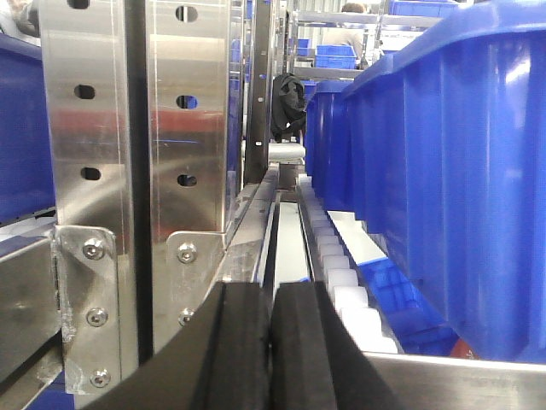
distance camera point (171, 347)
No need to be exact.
Approx. 83 millimeters.
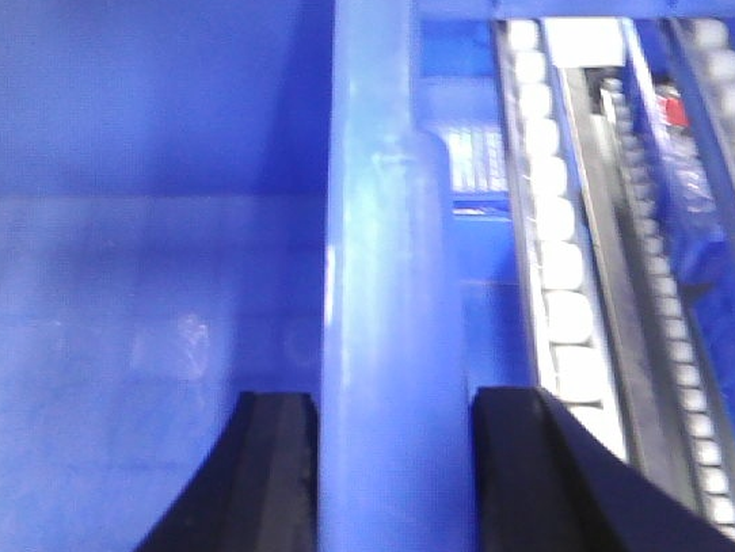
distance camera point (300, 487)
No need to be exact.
Approx. 97 millimeters.
